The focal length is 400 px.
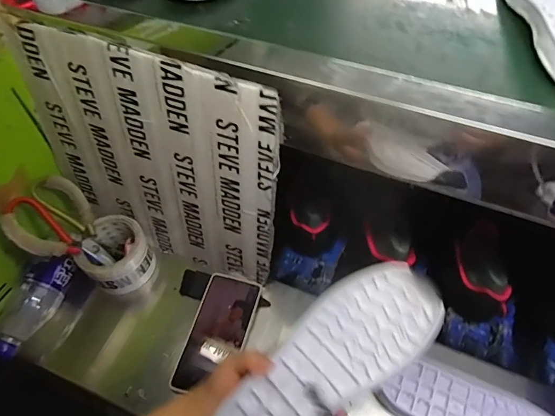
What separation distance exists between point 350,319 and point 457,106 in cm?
22.2

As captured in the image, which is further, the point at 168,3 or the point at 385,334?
the point at 168,3

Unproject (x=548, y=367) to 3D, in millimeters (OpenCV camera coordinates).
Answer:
(393, 232, 572)

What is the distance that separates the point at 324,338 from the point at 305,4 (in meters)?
0.37

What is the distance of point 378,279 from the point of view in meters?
0.40

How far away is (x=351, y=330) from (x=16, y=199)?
17.91 inches

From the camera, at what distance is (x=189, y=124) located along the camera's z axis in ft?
1.44

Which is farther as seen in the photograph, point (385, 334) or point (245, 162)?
point (245, 162)

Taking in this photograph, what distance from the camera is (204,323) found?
55.8 centimetres

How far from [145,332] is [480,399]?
704 millimetres

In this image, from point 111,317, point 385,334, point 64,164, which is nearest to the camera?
point 385,334

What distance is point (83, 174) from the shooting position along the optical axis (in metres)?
0.59

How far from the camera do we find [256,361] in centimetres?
39.2

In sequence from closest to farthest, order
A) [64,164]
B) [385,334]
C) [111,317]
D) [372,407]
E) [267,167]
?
1. [385,334]
2. [267,167]
3. [372,407]
4. [64,164]
5. [111,317]

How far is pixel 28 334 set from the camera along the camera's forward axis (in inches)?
21.45

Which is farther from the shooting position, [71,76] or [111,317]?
[111,317]

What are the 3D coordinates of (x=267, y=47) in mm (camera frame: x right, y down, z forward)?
(-9, -155, 384)

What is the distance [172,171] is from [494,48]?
38.5 cm

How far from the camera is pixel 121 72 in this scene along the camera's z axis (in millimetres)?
428

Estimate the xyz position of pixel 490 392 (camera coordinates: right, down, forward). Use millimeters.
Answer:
(275, 238, 511)

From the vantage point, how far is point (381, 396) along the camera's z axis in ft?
1.66

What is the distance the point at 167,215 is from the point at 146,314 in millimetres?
436

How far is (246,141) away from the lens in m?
0.42
